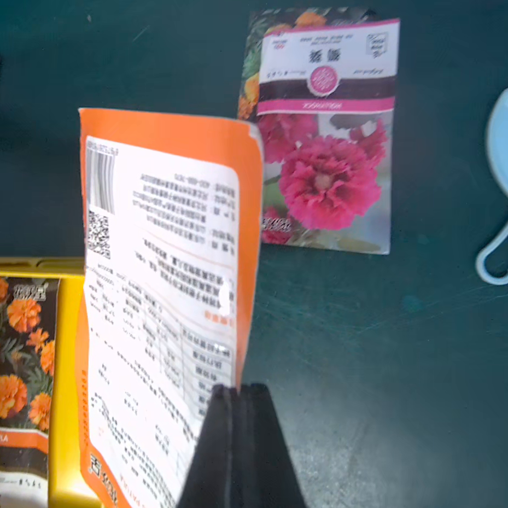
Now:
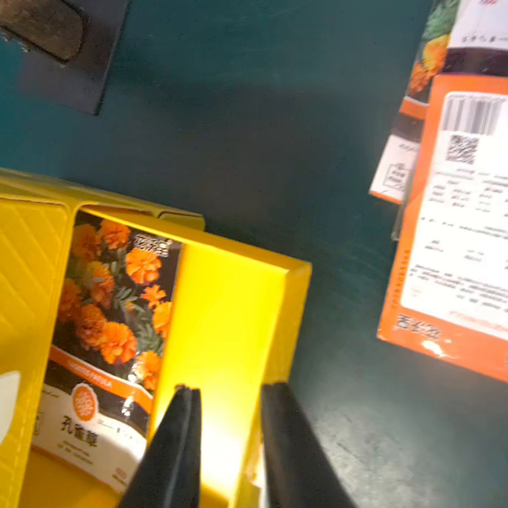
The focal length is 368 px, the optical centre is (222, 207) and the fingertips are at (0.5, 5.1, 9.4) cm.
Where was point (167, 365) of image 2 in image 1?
[58, 402]
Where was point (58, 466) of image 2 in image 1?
out of view
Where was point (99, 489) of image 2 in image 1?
out of view
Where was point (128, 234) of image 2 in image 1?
[6, 288]
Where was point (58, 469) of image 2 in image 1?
out of view
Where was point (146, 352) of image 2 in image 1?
[37, 396]
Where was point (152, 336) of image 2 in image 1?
[41, 378]
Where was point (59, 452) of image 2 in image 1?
out of view
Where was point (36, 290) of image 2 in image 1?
out of view
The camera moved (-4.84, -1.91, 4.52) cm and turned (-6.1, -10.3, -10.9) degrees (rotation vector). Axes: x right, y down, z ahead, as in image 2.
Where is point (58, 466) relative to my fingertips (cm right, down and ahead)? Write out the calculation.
Same point in image 1: out of view, so can't triangulate
Depth by eye: about 26.3 cm
Right of the camera: about -11.8 cm
Down from the camera: about 17.3 cm
Offset = (right, down, depth) - fingertips = (-11.8, 17.3, 26.3) - (0.5, 5.1, 9.4) = (-12.3, 12.2, 16.9) cm
Between the fingers? no
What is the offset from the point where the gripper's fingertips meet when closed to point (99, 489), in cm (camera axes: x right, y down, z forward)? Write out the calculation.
Same point in image 1: out of view, so can't triangulate
Depth by eye: about 25.3 cm
Right of the camera: about -8.5 cm
Down from the camera: about 18.1 cm
Offset = (right, down, depth) - fingertips = (-8.5, 18.1, 25.3) - (0.5, 5.1, 9.4) = (-9.0, 13.0, 15.9) cm
Between the fingers? no
